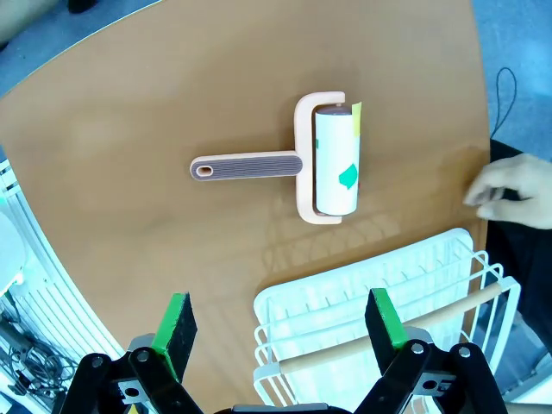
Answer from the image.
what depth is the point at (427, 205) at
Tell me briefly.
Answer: I'd estimate 362 millimeters.
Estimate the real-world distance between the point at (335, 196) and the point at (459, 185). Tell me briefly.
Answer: It comes to 183 millimeters.
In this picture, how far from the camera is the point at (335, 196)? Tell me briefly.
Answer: The depth is 306 millimeters.
